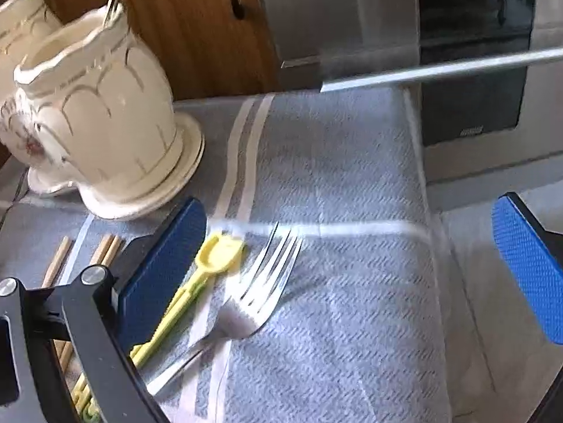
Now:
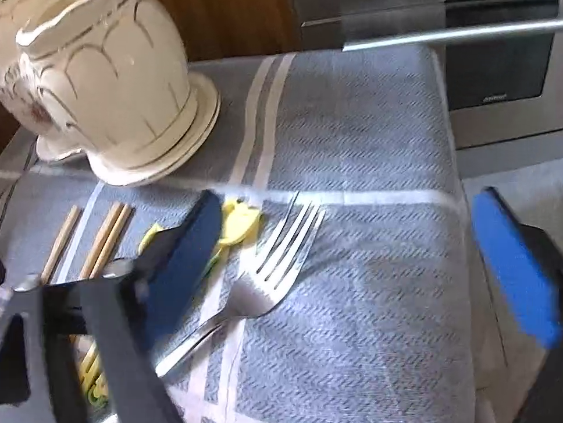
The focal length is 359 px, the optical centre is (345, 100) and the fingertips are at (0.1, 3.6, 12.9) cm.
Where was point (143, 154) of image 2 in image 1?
[133, 189]
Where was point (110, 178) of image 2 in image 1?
[101, 211]
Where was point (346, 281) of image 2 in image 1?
[324, 304]
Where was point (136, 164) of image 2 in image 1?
[126, 198]
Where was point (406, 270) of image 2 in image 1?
[378, 294]
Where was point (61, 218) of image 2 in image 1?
[52, 249]
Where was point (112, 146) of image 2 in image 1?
[104, 180]
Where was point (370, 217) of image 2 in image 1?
[344, 246]
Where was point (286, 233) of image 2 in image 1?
[267, 262]
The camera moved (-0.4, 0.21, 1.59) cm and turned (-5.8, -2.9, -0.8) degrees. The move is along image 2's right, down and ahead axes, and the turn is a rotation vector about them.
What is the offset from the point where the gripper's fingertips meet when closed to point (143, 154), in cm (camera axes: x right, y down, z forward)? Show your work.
Match in image 1: (133, 189)
Lens distortion: too large to triangulate
Estimated depth ≈ 17.4 cm
Right of the camera ≈ -11.2 cm
Down from the camera ≈ 3.0 cm
From the fingertips = (right, down, depth) - fingertips = (-11.2, 3.0, 17.4) - (0.1, 3.6, 12.9) = (-11.3, -0.6, 4.5) cm
Would the fingertips close on that exact spot? no
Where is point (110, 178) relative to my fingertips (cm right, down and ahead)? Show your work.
Match in image 1: (101, 211)
Lens distortion: too large to triangulate
Estimated depth ≈ 17.4 cm
Right of the camera ≈ -13.8 cm
Down from the camera ≈ 4.5 cm
From the fingertips = (right, down, depth) - fingertips = (-13.8, 4.5, 17.4) - (0.1, 3.6, 12.9) = (-13.9, 0.9, 4.5) cm
Would the fingertips close on that exact spot? no
